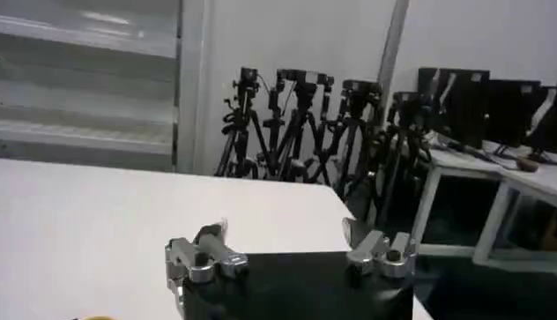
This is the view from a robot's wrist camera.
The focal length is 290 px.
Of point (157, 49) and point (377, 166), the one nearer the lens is point (157, 49).
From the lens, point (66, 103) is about 4.6 ft away.
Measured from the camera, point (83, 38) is 3.4 ft away.
